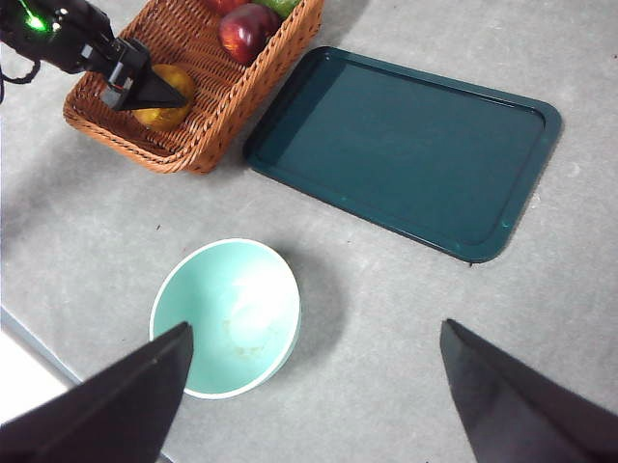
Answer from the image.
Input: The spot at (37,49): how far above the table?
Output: Its height is 152 millimeters.
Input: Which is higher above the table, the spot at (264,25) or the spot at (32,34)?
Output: It's the spot at (32,34).
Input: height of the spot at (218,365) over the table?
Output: Its height is 18 millimeters.
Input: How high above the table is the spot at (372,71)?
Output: Its height is 0 millimeters.
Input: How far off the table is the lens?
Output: It's 352 millimeters up.
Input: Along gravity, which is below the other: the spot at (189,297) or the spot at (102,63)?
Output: The spot at (189,297) is lower.
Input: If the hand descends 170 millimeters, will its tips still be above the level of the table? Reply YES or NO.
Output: YES
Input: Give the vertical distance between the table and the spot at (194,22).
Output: It's 23 millimeters up.
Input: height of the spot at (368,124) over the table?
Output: Its height is 0 millimeters.
